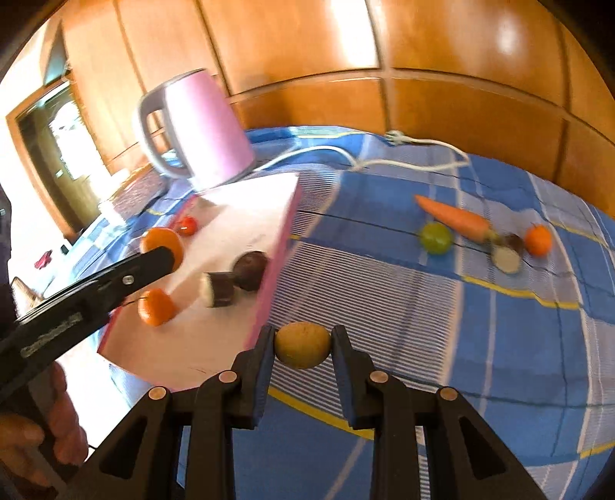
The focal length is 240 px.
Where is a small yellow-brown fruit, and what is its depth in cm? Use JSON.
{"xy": [303, 345], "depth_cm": 10.6}
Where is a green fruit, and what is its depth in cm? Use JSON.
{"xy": [435, 237], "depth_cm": 20.5}
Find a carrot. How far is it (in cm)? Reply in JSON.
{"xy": [451, 217], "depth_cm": 22.6}
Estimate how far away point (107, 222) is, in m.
0.586
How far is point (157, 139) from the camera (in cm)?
68.7
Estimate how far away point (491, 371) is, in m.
0.126
